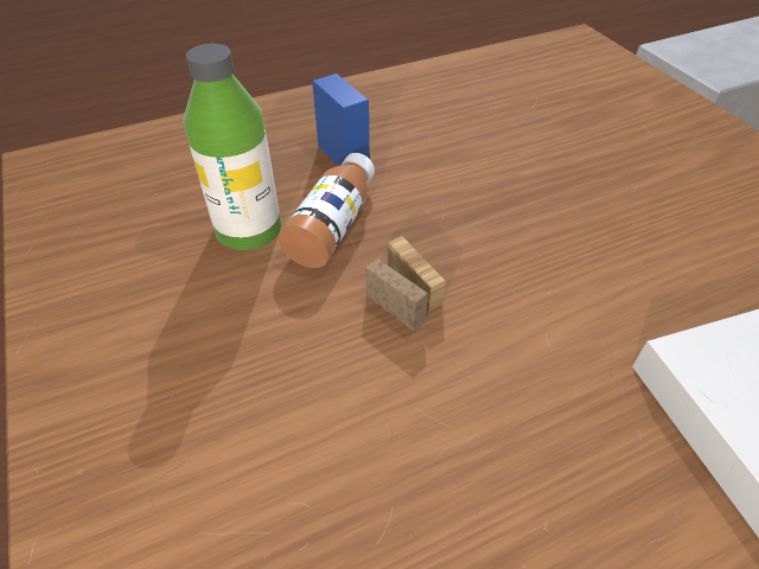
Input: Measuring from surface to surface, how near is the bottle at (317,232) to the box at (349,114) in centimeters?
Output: 1
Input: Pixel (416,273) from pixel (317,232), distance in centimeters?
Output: 8
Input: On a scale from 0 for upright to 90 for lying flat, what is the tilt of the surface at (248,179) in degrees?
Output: 0
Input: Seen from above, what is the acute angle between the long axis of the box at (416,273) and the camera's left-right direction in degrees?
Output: 58
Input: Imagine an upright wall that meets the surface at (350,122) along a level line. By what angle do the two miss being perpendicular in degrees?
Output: 90
